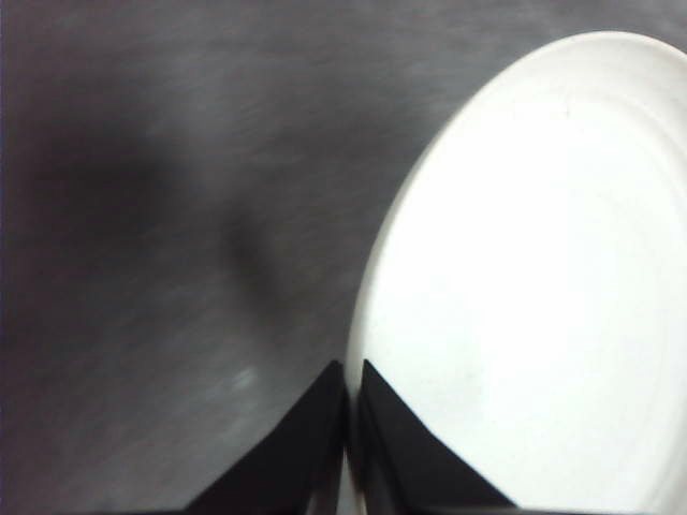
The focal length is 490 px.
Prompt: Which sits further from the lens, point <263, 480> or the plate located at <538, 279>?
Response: the plate located at <538, 279>

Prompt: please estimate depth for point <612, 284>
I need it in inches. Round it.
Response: 7 in

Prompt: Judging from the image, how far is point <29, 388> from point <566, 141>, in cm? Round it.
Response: 25 cm

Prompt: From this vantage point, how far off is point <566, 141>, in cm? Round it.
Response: 15 cm

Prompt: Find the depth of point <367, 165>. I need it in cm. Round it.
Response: 35 cm

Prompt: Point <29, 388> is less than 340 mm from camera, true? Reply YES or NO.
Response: YES

